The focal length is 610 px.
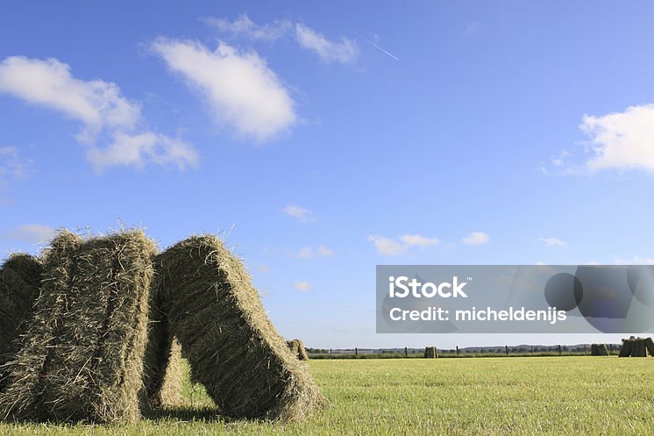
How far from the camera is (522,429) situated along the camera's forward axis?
6.68 metres

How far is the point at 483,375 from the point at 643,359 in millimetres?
21802

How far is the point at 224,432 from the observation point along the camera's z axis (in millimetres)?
6441

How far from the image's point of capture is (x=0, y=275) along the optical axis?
8.73 metres

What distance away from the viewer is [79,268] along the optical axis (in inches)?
325

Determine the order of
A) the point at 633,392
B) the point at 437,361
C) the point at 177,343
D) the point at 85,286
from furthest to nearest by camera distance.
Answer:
1. the point at 437,361
2. the point at 633,392
3. the point at 177,343
4. the point at 85,286

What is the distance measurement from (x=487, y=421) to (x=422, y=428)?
1.05 metres

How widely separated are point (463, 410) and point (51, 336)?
5621 millimetres

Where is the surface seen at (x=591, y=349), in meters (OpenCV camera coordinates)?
(21.72, 10.87, 52.11)

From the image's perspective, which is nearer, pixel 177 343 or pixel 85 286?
pixel 85 286

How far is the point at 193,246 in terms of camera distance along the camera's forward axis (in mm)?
8421

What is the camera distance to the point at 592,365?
25.7 m

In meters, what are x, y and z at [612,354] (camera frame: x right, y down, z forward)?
(22.35, 10.77, 49.77)

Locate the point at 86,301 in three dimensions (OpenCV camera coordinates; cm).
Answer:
(-320, 111, 793)

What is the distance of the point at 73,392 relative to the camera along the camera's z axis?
7.26m

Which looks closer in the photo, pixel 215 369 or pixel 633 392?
pixel 215 369

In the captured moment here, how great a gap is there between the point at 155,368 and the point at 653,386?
9789mm

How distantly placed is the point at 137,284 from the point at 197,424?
6.61 feet

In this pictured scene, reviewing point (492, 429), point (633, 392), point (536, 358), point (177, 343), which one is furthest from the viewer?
point (536, 358)

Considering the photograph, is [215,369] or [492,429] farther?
[215,369]

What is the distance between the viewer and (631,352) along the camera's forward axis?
1591 inches

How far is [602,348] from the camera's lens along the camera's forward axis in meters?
50.4

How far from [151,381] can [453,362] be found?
25.0 meters
